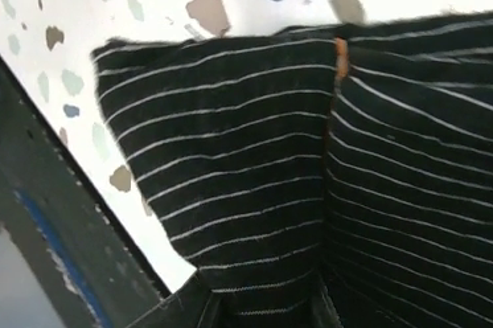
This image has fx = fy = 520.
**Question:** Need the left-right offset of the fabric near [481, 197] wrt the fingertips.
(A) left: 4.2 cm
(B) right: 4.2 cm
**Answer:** B

